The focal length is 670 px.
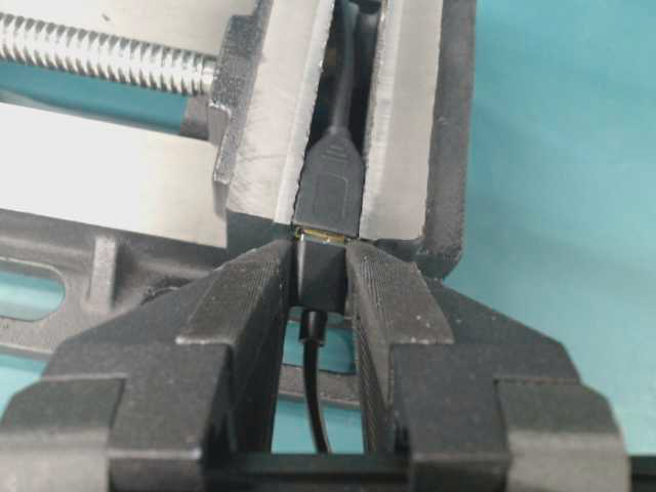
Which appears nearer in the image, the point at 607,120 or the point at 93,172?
the point at 93,172

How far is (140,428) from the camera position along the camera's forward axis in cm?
7.4

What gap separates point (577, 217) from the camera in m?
0.26

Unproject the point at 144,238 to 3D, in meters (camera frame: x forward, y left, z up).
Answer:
(0.194, 0.052, 0.005)

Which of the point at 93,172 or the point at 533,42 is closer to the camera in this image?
the point at 93,172

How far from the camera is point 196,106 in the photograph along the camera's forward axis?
220 millimetres

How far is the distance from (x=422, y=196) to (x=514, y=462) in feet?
0.39

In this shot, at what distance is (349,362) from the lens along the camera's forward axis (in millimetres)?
216

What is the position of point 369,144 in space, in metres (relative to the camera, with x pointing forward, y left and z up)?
(0.188, -0.013, 0.031)

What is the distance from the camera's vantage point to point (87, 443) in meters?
0.07

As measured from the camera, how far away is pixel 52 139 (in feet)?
0.65

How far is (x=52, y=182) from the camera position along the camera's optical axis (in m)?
0.19

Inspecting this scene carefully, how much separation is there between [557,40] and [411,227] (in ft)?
0.56

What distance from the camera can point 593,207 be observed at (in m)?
0.26

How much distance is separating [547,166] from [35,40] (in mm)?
190

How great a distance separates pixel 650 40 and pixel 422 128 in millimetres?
180

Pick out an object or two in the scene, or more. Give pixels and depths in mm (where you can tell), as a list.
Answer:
- fixed female connector (330, 193): 179 mm
- USB cable (319, 282)

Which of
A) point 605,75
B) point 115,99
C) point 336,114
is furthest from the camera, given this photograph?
point 605,75
